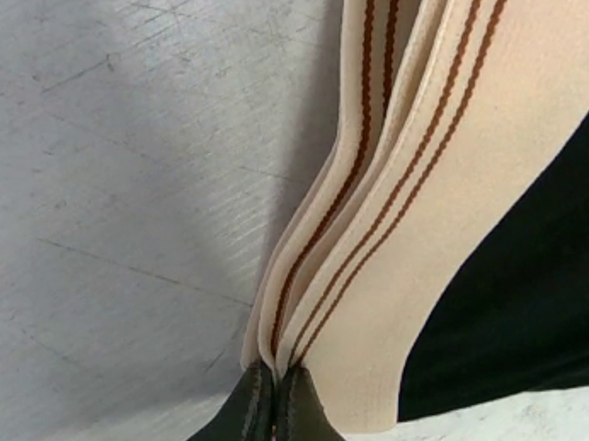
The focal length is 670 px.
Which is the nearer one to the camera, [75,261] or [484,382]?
[75,261]

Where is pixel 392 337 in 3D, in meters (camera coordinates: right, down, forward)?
(0.022, 0.027, 0.151)

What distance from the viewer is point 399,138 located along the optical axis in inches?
4.62

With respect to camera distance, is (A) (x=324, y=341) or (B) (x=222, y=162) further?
(A) (x=324, y=341)

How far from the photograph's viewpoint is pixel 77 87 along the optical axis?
9.8cm

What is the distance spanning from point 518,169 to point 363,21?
0.045 meters

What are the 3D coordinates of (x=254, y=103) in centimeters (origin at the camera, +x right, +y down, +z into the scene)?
(-0.6, -1.9, 11.1)

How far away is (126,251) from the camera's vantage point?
116mm

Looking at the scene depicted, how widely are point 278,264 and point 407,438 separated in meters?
0.093

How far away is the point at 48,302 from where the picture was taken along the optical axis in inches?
4.53

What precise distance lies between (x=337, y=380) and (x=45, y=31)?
0.320ft

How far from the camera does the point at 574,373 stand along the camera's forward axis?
0.205 meters

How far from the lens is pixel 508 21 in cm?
11.1

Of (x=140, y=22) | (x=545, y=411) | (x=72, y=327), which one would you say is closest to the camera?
(x=140, y=22)

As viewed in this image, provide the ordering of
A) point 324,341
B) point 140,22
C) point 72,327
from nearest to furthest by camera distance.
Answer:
point 140,22 < point 72,327 < point 324,341

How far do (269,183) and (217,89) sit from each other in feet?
0.069

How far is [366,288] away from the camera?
0.136 metres

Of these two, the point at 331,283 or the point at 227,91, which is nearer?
the point at 227,91

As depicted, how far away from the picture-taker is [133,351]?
0.130m

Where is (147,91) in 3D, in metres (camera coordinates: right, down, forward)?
(-0.022, -0.019, 0.103)

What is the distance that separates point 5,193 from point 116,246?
20 mm

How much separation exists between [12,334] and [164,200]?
0.036 m

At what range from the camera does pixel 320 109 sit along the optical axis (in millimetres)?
118
